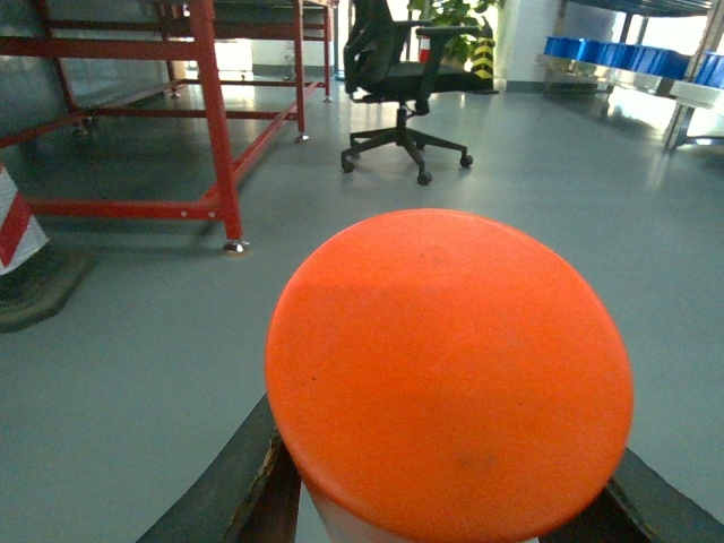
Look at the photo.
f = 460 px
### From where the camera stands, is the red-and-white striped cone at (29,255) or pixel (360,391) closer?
Pixel (360,391)

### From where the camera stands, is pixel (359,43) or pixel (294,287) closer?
Pixel (294,287)

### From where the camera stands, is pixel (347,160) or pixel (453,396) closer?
Pixel (453,396)

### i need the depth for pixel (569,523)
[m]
0.072 m

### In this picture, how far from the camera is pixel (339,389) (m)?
0.061 m

